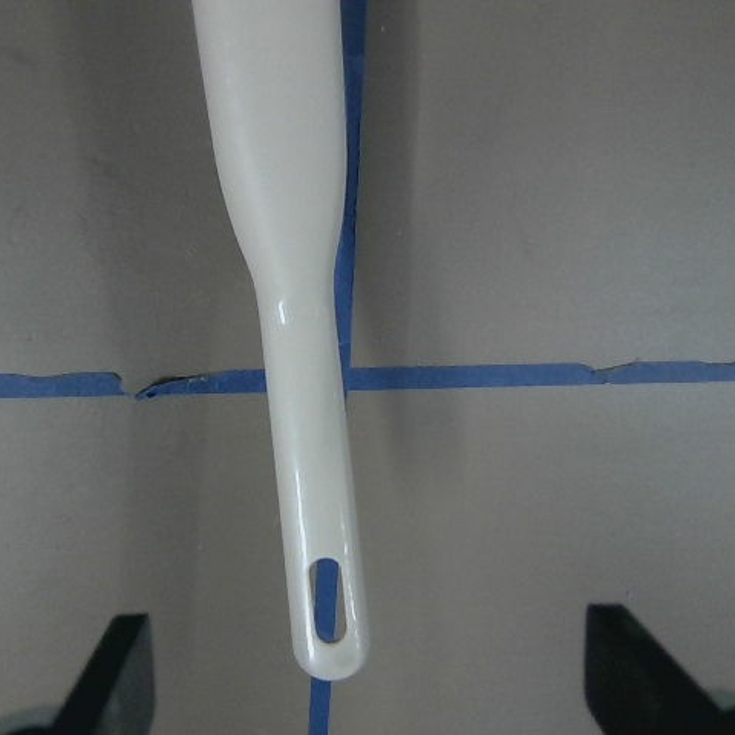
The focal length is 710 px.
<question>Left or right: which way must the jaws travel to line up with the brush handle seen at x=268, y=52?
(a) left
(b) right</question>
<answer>(a) left</answer>
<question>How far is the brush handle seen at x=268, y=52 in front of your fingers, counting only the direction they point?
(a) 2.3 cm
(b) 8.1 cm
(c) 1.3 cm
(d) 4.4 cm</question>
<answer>(d) 4.4 cm</answer>
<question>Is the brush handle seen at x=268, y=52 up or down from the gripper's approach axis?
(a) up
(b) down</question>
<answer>(a) up</answer>
